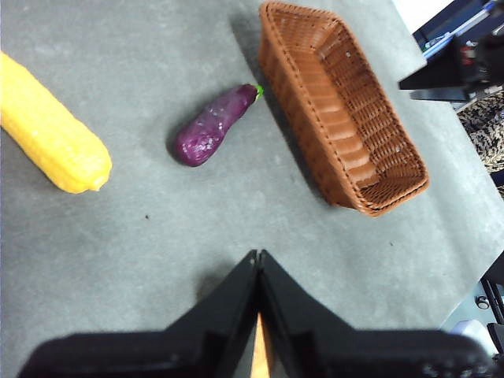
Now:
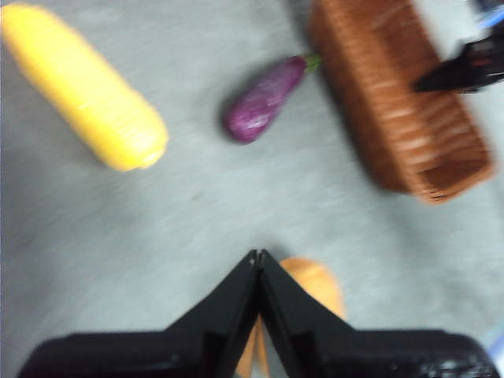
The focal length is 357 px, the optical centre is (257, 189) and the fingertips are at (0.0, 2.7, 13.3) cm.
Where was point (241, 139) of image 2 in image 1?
[191, 161]
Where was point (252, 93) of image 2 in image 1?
[202, 118]
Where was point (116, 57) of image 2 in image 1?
[72, 87]
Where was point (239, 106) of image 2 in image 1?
[190, 130]
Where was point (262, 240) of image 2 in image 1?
[212, 256]
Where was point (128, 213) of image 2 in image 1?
[78, 234]
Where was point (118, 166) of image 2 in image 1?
[69, 188]
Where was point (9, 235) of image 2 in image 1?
out of view
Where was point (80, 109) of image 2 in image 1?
[31, 136]
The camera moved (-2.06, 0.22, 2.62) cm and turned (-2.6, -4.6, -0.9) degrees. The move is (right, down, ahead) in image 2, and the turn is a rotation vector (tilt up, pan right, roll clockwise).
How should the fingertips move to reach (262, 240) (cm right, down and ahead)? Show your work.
Same point in image 1: (212, 256)
Lens distortion: small
Without the rotation = (212, 256) rotated by (2.6, 4.6, 0.9) degrees = (240, 238)
Shift in x = 240 − 262 = -22 px
Pixels from centre = 240 − 257 = -17 px
Depth = (focal length × move right − pixels from centre × move ahead) / shift = (357 × (-2.06) − (-17) × 2.62) / (-22) = (-735.42 − (-44.54)) / (-22) = -690.88 / (-22) = 31.4 cm
Right of the camera = (x − centre x) × depth / focal length = (262 − 257) × 31.4 / 357 = 0.4 cm
Down from the camera = (y − centre y) × depth / focal length = (240 − 189) × 31.4 / 357 = 4.5 cm
From the fingertips = (right, down, depth) − fingertips = (0.4, 4.5, 31.4) − (0.0, 2.7, 13.3) = (0.4, 1.8, 18.1) cm
Is that point where the fingertips would close? no
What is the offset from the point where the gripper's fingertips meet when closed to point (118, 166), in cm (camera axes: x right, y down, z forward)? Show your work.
Same point in image 1: (69, 188)
Lens distortion: small
Without the rotation = (69, 188) rotated by (2.6, 4.6, 0.9) degrees = (104, 169)
Shift in x = 104 − 118 = -14 px
Pixels from centre = 104 − 257 = -153 px
Depth = (focal length × move right − pixels from centre × move ahead) / shift = (357 × (-2.06) − (-153) × 2.62) / (-14) = (-735.42 − (-400.86)) / (-14) = -334.56 / (-14) = 23.9 cm
Right of the camera = (x − centre x) × depth / focal length = (118 − 257) × 23.9 / 357 = -9.3 cm
Down from the camera = (y − centre y) × depth / focal length = (166 − 189) × 23.9 / 357 = -1.5 cm
From the fingertips = (right, down, depth) − fingertips = (-9.3, -1.5, 23.9) − (0.0, 2.7, 13.3) = (-9.3, -4.2, 10.6) cm
Is that point where the fingertips would close? no
